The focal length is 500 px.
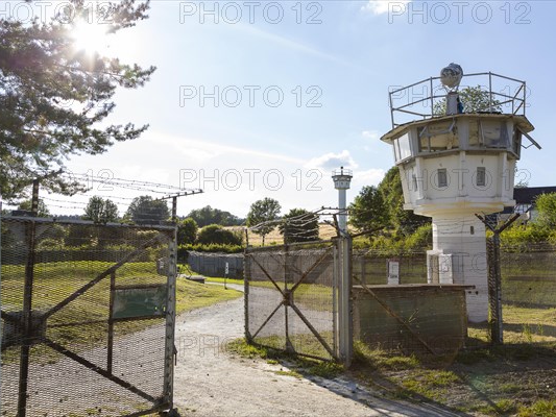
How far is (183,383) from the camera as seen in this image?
9.43 m

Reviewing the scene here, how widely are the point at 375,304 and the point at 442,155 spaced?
27.5ft

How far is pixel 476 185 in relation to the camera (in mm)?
17964

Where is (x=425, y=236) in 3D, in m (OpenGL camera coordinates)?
(11.30, -2.13, -38.70)

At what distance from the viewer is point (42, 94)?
37.9ft

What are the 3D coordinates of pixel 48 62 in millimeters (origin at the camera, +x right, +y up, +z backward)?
(-5090, 3251, -11241)

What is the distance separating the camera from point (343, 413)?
7.66 metres

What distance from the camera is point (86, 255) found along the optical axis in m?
6.67

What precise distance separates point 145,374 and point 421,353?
6665 mm

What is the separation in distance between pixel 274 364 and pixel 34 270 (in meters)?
6.42

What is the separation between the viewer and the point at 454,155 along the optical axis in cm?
1795

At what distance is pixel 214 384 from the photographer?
942cm

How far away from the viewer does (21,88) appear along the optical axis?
11348 millimetres

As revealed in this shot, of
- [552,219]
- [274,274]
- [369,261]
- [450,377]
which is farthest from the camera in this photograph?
[552,219]

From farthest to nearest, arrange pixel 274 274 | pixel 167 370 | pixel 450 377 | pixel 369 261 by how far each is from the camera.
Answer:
pixel 369 261 > pixel 274 274 > pixel 450 377 > pixel 167 370

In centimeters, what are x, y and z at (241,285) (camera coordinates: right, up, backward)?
(-299, -630, -4146)

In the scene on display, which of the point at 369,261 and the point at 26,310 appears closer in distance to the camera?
the point at 26,310

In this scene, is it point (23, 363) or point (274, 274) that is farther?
point (274, 274)

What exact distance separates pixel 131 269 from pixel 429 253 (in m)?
14.4

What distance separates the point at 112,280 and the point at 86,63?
7.02 m

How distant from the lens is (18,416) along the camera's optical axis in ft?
19.8

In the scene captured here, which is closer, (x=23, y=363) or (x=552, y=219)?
(x=23, y=363)

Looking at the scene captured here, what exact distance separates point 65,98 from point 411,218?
166ft
